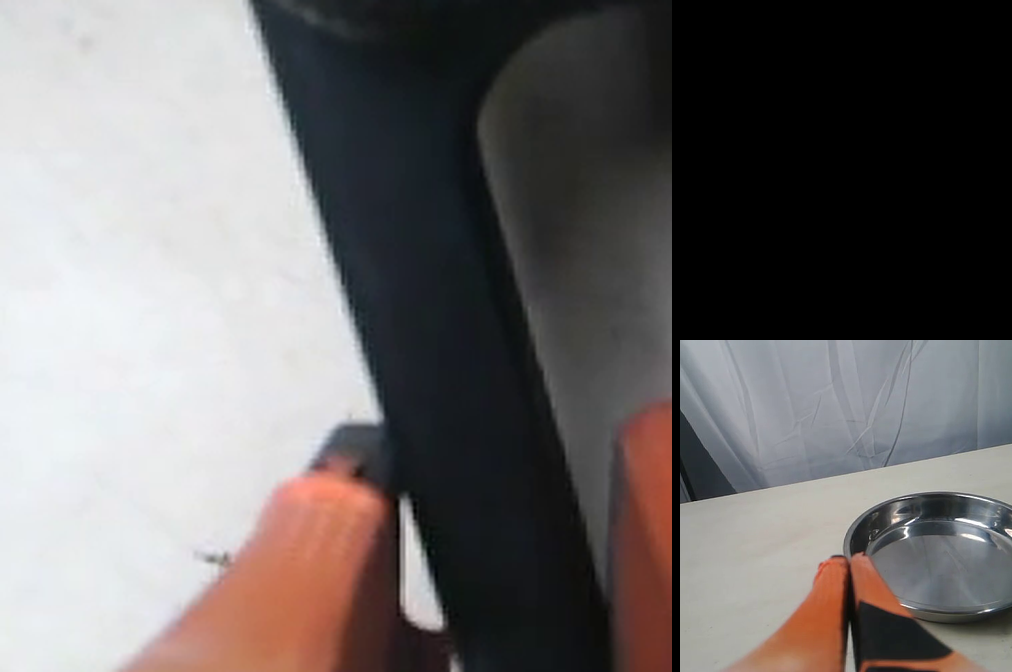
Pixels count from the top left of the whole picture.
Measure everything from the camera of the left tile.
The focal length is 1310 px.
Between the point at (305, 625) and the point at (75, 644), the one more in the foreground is the point at (305, 625).
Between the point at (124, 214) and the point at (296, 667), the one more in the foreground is the point at (296, 667).
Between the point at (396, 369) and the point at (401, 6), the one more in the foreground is the point at (401, 6).
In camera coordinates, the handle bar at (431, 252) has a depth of nine centimetres.
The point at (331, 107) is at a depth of nine centimetres.
